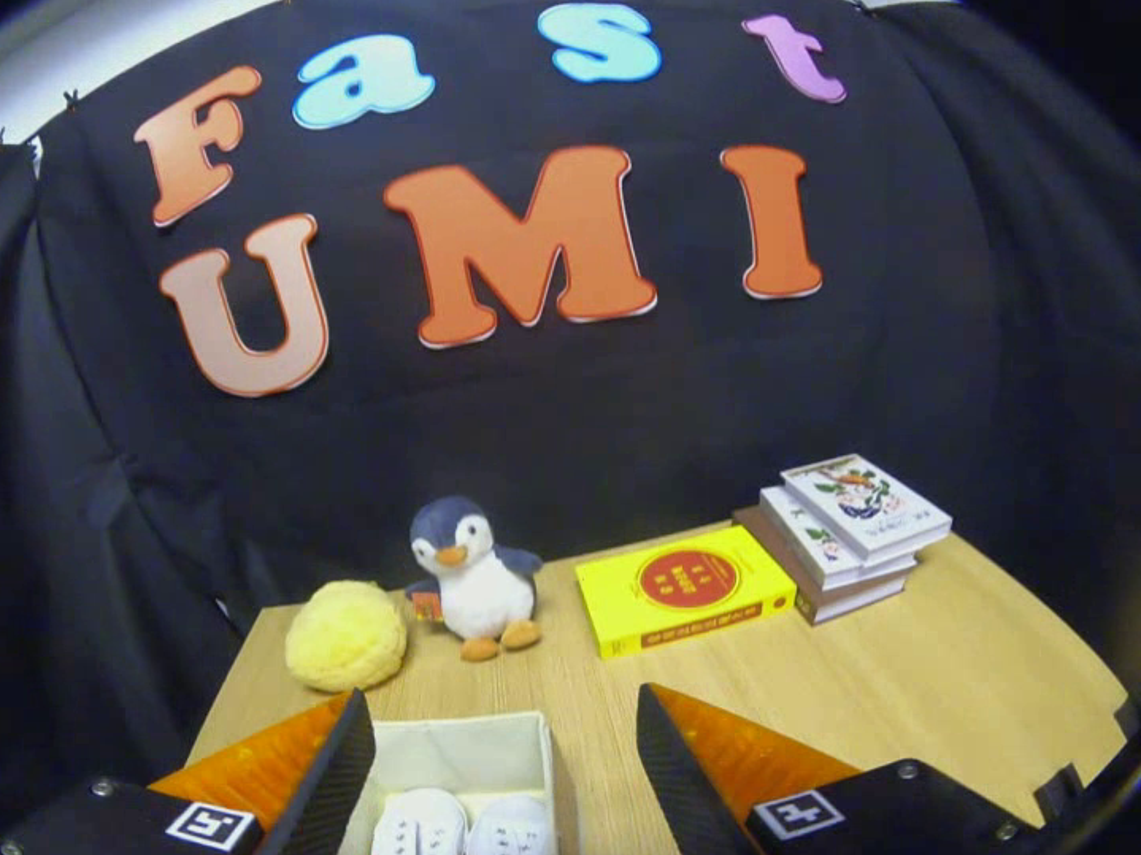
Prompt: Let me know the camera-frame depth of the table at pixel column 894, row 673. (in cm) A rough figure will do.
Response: The depth is 43 centimetres.

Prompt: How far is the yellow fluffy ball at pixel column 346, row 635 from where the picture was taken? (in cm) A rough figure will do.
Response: 57 centimetres, roughly.

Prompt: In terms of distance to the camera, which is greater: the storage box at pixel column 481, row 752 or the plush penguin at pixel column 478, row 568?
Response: The plush penguin, it's more distant.

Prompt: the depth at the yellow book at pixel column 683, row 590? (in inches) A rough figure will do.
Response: Maybe 24 inches.

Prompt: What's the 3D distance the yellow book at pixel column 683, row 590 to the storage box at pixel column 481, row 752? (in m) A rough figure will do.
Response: Close to 0.37 metres.

